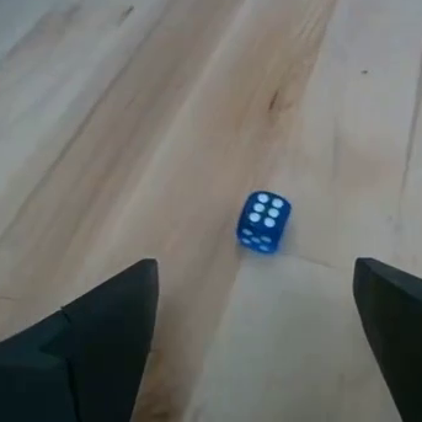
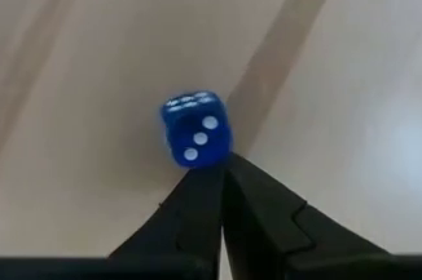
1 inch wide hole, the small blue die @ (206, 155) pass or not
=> yes
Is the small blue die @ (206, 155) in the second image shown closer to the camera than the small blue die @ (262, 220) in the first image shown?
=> yes
